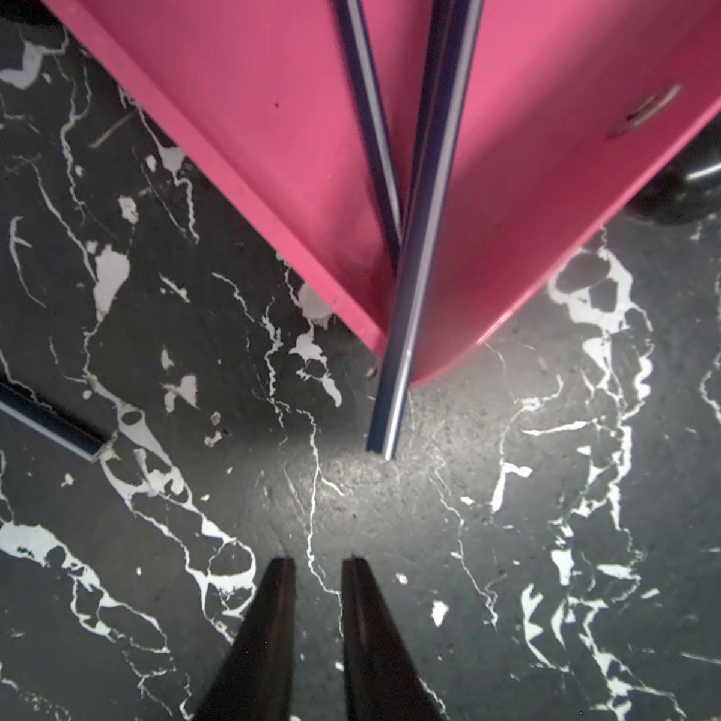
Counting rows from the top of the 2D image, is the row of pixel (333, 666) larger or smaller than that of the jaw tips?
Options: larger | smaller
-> larger
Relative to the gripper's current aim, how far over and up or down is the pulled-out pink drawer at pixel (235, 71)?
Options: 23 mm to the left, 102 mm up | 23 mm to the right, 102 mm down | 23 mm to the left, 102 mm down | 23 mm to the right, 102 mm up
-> 23 mm to the left, 102 mm up
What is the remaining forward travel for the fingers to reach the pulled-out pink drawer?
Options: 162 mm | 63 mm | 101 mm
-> 63 mm
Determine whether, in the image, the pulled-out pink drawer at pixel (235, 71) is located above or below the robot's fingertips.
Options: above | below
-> above
